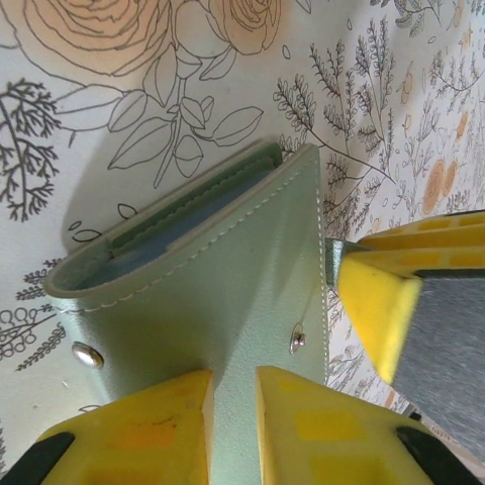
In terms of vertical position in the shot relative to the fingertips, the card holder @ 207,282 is further up.
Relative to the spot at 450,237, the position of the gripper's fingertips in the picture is lower.
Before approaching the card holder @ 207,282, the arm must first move 1cm left and 3cm up.
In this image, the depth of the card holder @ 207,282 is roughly 9cm.
